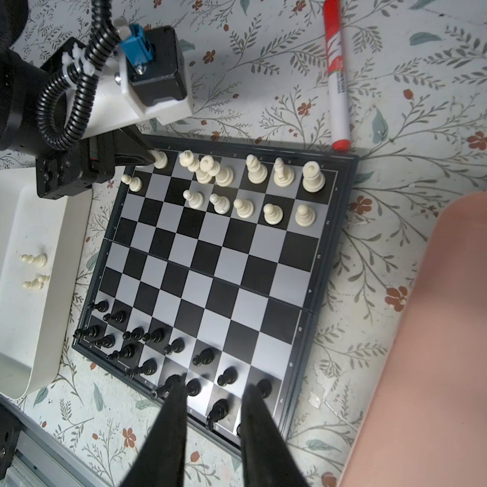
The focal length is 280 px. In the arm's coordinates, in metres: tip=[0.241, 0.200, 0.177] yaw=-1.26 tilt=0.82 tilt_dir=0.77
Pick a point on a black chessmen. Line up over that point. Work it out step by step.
Black chessmen: pixel (227, 378)
Going straight down, the gripper lands at: (290, 351)
Error right in the picture ~ -0.050 m
Error up in the picture ~ -0.020 m
Picture right, in the arm's axes = (cos(yaw), sin(yaw)) = (cos(-1.26), sin(-1.26)) = (0.306, -0.952)
Picture up, in the arm's axes = (-sin(yaw), cos(yaw)) = (0.952, 0.306)
Move = error right * picture right + error up * picture up = -0.050 * (0.306, -0.952) + (-0.020) * (0.952, 0.306) = (-0.034, 0.041) m
Target = tip + move = (0.241, 0.200) + (-0.034, 0.041) = (0.207, 0.241) m
Length of the move = sqrt((-0.034)**2 + 0.041**2) = 0.053 m
Lined up to begin with (within 0.02 m)? 0.053 >= 0.02, so no
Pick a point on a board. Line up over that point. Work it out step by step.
Board: pixel (210, 278)
Going straight down, the gripper lands at: (290, 351)
Error right in the picture ~ -0.070 m
Error up in the picture ~ 0.059 m
Picture right, in the arm's axes = (cos(yaw), sin(yaw)) = (cos(-1.26), sin(-1.26)) = (0.306, -0.952)
Picture up, in the arm's axes = (-sin(yaw), cos(yaw)) = (0.952, 0.306)
Move = error right * picture right + error up * picture up = -0.070 * (0.306, -0.952) + 0.059 * (0.952, 0.306) = (0.035, 0.085) m
Target = tip + move = (0.241, 0.200) + (0.035, 0.085) = (0.276, 0.285) m
Length of the move = sqrt(0.035**2 + 0.085**2) = 0.092 m
Lined up to begin with (within 0.02 m)? 0.092 >= 0.02, so no
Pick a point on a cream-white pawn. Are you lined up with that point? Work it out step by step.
Cream-white pawn: pixel (282, 171)
Going straight down, the gripper lands at: (290, 351)
Error right in the picture ~ 0.009 m (as if seen from straight overhead; perspective puts the point's pixel left of the landing spot)
Error up in the picture ~ 0.132 m
Picture right, in the arm's axes = (cos(yaw), sin(yaw)) = (cos(-1.26), sin(-1.26)) = (0.306, -0.952)
Picture up, in the arm's axes = (-sin(yaw), cos(yaw)) = (0.952, 0.306)
Move = error right * picture right + error up * picture up = 0.009 * (0.306, -0.952) + 0.132 * (0.952, 0.306) = (0.128, 0.032) m
Target = tip + move = (0.241, 0.200) + (0.128, 0.032) = (0.369, 0.232) m
Length of the move = sqrt(0.128**2 + 0.032**2) = 0.132 m
Lined up (within 0.02 m)? 0.132 >= 0.02, so no
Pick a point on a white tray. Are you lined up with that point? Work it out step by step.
White tray: pixel (6, 343)
Going straight down, the gripper lands at: (290, 351)
Error right in the picture ~ -0.411 m
Error up in the picture ~ -0.009 m (as if seen from straight overhead; perspective puts the point's pixel above the landing spot)
Picture right, in the arm's axes = (cos(yaw), sin(yaw)) = (cos(-1.26), sin(-1.26)) = (0.306, -0.952)
Picture up, in the arm's axes = (-sin(yaw), cos(yaw)) = (0.952, 0.306)
Move = error right * picture right + error up * picture up = -0.411 * (0.306, -0.952) + (-0.009) * (0.952, 0.306) = (-0.134, 0.389) m
Target = tip + move = (0.241, 0.200) + (-0.134, 0.389) = (0.107, 0.589) m
Length of the move = sqrt((-0.134)**2 + 0.389**2) = 0.411 m
Lined up (within 0.02 m)? 0.411 >= 0.02, so no
